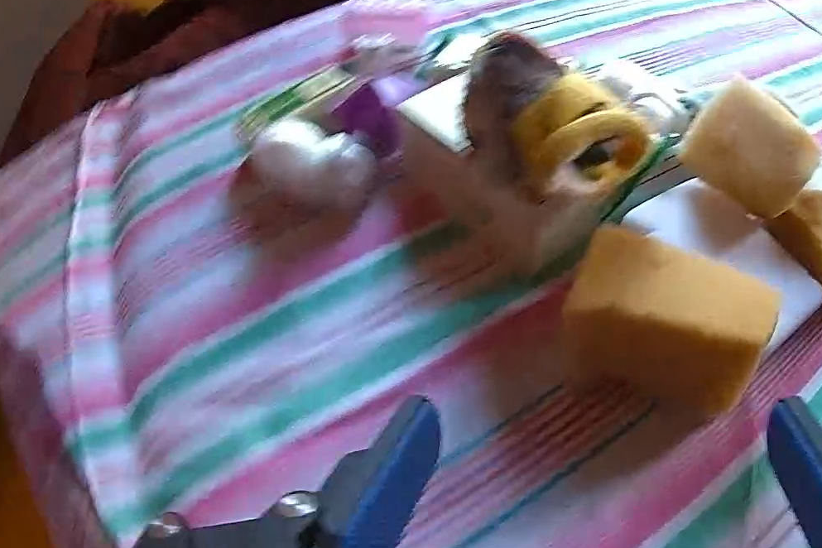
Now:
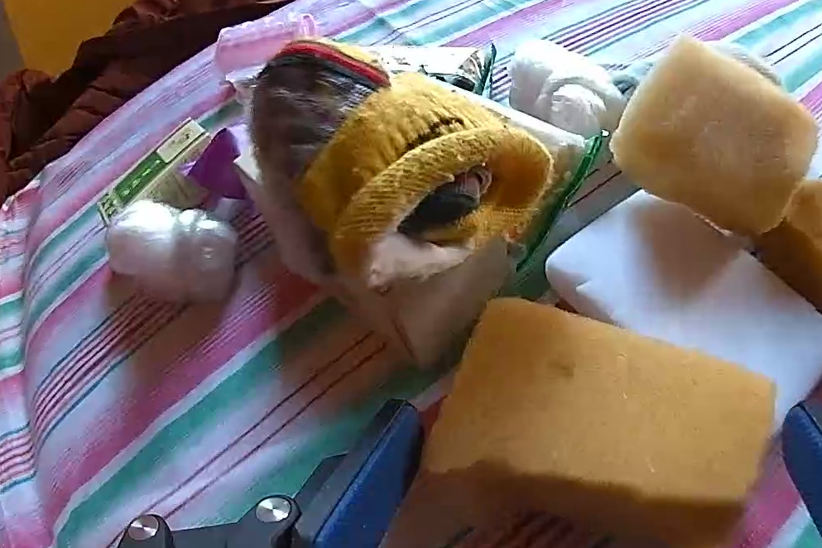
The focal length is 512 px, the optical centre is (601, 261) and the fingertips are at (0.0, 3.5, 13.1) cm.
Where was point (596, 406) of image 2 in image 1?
[677, 285]
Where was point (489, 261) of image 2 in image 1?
[592, 207]
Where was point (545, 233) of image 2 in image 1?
[623, 199]
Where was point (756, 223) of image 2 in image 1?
[770, 209]
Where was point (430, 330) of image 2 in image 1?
[546, 245]
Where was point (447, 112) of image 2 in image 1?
[602, 98]
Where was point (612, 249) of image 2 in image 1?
[673, 213]
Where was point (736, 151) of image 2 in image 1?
[764, 159]
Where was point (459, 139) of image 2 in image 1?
[611, 115]
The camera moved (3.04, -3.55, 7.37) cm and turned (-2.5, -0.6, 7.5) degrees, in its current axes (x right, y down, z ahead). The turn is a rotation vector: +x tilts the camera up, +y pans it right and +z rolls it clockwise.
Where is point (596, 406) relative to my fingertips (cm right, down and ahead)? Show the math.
Match in image 1: (677, 285)
Lens distortion: small
With the camera's turn undone = (677, 285) rotated by (2.5, 0.6, -7.5) degrees = (683, 252)
Parallax in y = 252 − 406 = -154 px
Pixels from centre = 252 − 261 = -9 px
Depth = (focal length × move down − pixels from centre × move ahead) / parallax = (512 × (-3.55) − (-9) × 7.37) / (-154) = (-1817.6 − (-66.33)) / (-154) = -1751.27 / (-154) = 11.4 cm
Right of the camera = (x − centre x) × depth / focal length = (596 − 601) × 11.4 / 512 = -0.1 cm
Down from the camera = (y − centre y) × depth / focal length = (406 − 261) × 11.4 / 512 = 3.2 cm
Offset = (right, down, depth) − fingertips = (-0.1, 3.2, 11.4) − (0.0, 3.5, 13.1) = (-0.1, -0.3, -1.7) cm
Would the fingertips close on that exact spot? yes
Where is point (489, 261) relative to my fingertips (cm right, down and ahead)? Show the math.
Match in image 1: (592, 207)
Lens distortion: small
With the camera's turn undone = (592, 207) rotated by (2.5, 0.6, -7.5) degrees = (589, 186)
Parallax in x = 589 − 489 = 100 px
Pixels from centre = 589 − 601 = -12 px
Depth = (focal length × move right − pixels from centre × move ahead) / parallax = (512 × 3.04 − (-12) × 7.37) / 100 = (1556.48 − (-88.44)) / 100 = 1644.92 / 100 = 16.4 cm
Right of the camera = (x − centre x) × depth / focal length = (489 − 601) × 16.4 / 512 = -3.6 cm
Down from the camera = (y − centre y) × depth / focal length = (261 − 261) × 16.4 / 512 = 0.0 cm
Offset = (right, down, depth) − fingertips = (-3.6, 0.0, 16.4) − (0.0, 3.5, 13.1) = (-3.6, -3.5, 3.3) cm
Would the fingertips close on that exact spot? no
